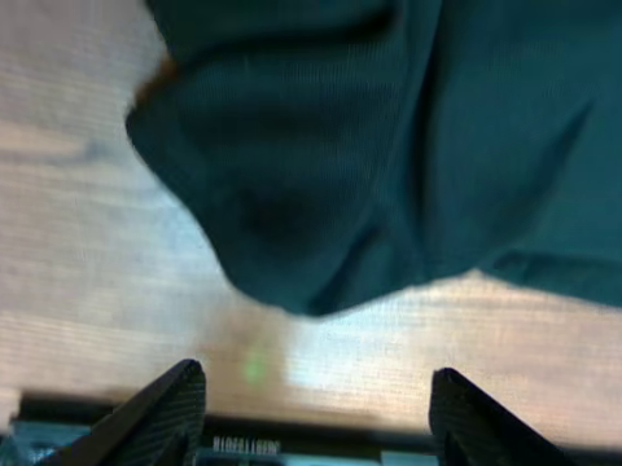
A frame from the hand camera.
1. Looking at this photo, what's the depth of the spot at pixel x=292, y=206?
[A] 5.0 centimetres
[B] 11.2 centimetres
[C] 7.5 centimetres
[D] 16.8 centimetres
[D] 16.8 centimetres
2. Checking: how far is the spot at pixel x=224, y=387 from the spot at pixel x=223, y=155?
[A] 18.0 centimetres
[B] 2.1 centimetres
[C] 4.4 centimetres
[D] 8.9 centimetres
[A] 18.0 centimetres
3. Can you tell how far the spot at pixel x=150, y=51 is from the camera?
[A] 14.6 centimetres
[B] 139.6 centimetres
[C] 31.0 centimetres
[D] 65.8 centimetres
[A] 14.6 centimetres
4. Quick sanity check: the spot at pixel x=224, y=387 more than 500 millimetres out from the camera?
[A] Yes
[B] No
[B] No
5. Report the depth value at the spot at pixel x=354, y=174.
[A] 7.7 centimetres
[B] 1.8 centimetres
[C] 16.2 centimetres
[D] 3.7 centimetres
[C] 16.2 centimetres
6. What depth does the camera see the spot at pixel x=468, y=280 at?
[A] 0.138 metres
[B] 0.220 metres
[B] 0.220 metres
